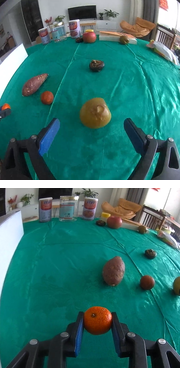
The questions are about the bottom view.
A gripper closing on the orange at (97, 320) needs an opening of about 3.0 centimetres.
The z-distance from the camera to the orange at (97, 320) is 10.0 centimetres.
